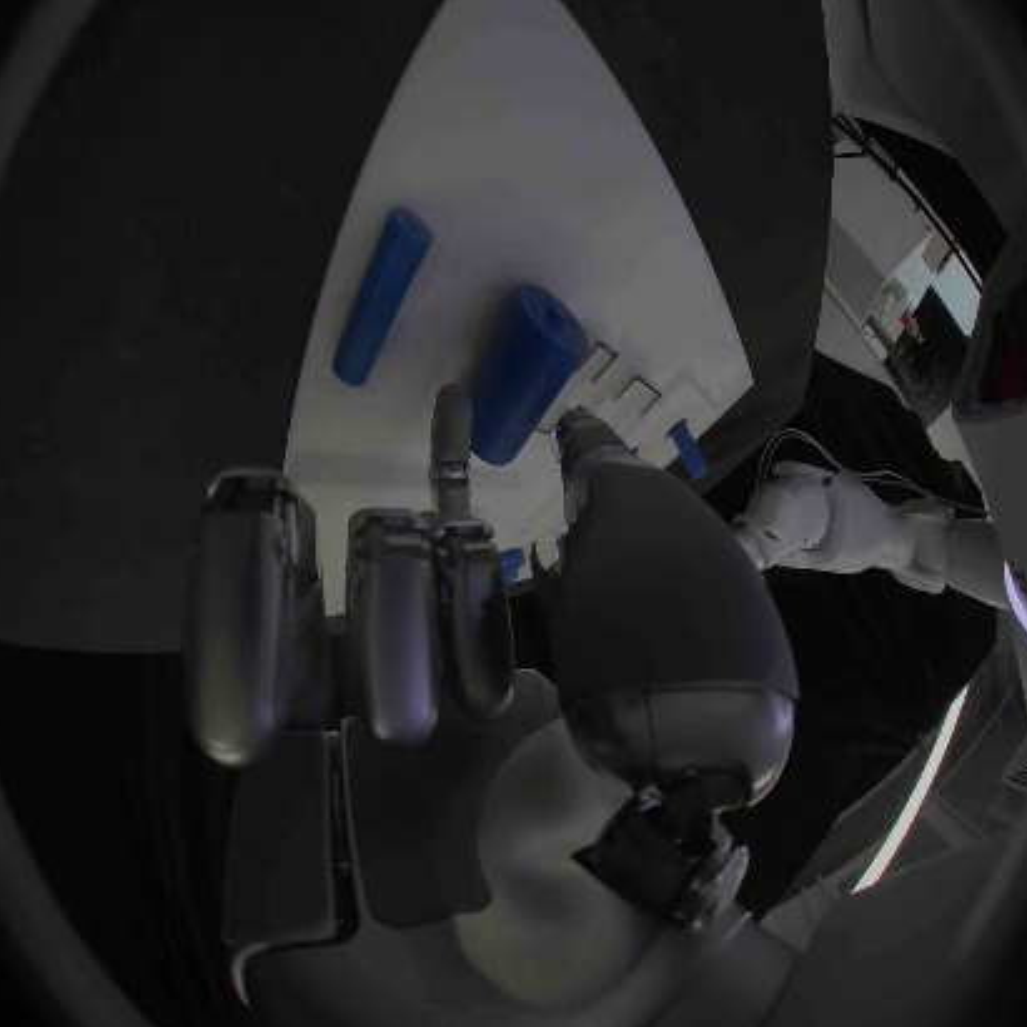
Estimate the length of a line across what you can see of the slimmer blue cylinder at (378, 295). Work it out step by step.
Physical span ≈ 4.7 cm
Edges: (339, 378), (415, 217)
Span in the image = √((415 - 339)² + (378 - 217)²) = 178 px
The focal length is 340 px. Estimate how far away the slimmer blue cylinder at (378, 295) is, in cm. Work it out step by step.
Depth = focal length × physical span / span in the image = 340 × 4.7 / 178 = 9.0 cm
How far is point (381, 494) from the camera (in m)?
0.18
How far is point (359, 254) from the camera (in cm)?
8.6
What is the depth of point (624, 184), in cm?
10.1
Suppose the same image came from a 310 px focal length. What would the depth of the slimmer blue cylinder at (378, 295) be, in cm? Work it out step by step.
Depth = focal length × physical span / span in the image = 310 × 4.7 / 178 = 8.2 cm
